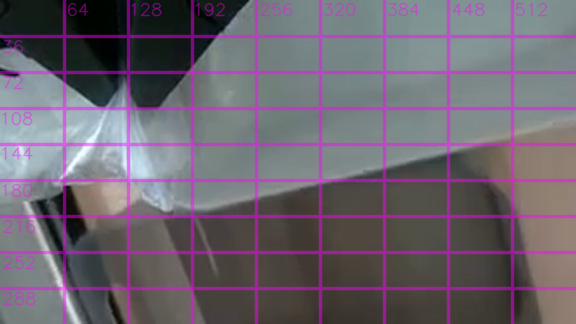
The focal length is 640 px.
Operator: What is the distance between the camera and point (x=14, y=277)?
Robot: Depth: 1612 millimeters.
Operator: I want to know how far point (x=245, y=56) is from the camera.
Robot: About 316 millimeters from the camera.
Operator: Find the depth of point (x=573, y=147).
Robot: Somewhere near 304 millimeters.
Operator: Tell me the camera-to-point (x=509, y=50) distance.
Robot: Close to 292 millimeters.
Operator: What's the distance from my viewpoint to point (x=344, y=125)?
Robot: Its depth is about 293 millimeters.
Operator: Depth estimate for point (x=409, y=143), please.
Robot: It's 265 millimeters away.
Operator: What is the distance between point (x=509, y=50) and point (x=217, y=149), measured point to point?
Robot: My estimate is 132 millimeters.
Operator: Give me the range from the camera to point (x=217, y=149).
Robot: 304 millimeters, roughly.
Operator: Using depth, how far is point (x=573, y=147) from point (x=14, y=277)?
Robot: Best guess: 1590 millimeters.
